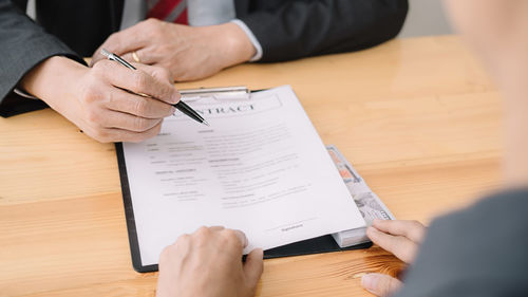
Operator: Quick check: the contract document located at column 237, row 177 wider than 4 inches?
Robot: yep
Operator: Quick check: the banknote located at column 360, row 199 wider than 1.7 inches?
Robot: yep
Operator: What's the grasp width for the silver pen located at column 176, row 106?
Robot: I'd estimate 0.3 inches.
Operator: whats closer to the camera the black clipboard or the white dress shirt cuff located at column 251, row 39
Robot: the black clipboard
